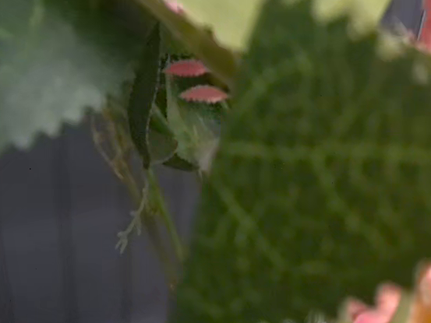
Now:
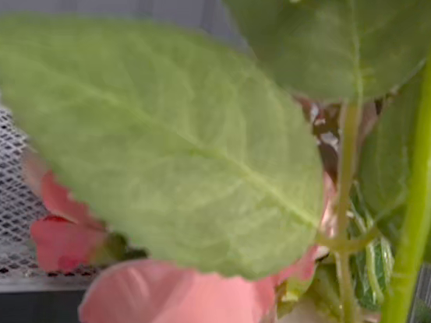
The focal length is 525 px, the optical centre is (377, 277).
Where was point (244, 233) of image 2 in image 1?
moved
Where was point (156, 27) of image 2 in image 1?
out of view
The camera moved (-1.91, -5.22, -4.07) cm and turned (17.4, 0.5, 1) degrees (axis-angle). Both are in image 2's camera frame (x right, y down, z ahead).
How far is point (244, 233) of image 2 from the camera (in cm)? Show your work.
Match in image 1: it moved, so can't triangulate
Estimated depth ≈ 7.9 cm
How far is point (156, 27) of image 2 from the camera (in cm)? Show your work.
Match in image 1: out of view, so can't triangulate
Estimated depth ≈ 7.1 cm
